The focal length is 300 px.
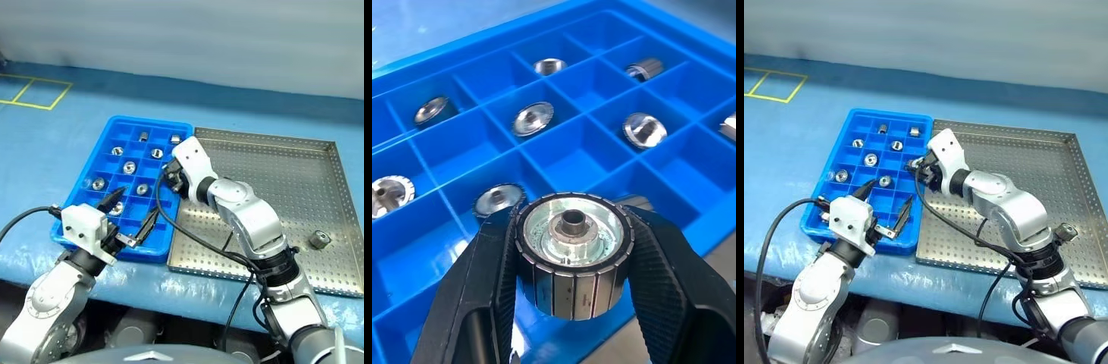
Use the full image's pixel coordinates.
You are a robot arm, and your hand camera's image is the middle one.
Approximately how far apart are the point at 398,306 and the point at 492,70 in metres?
0.196

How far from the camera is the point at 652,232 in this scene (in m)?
0.079

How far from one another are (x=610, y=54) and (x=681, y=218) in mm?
155

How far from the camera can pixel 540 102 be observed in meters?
0.230

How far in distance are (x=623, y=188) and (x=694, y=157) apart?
0.063 m

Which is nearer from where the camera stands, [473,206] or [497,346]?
[497,346]

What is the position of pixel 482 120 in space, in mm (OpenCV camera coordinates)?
(-54, -47, 223)

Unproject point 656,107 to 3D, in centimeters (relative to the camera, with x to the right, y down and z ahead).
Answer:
(7.7, -5.6, 23.0)

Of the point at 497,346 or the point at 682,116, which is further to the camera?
the point at 682,116

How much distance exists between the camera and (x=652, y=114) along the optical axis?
23.5cm

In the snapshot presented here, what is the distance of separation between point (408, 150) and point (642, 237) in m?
0.173

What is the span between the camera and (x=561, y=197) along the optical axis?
0.323ft

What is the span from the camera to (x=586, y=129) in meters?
0.222

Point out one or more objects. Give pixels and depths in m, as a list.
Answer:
- ribbed roller (573,254): 0.080 m

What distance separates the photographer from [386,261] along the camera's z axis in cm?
17.7

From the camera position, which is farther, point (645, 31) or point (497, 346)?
point (645, 31)

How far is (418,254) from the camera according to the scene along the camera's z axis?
0.599 feet

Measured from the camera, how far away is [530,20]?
0.251 metres
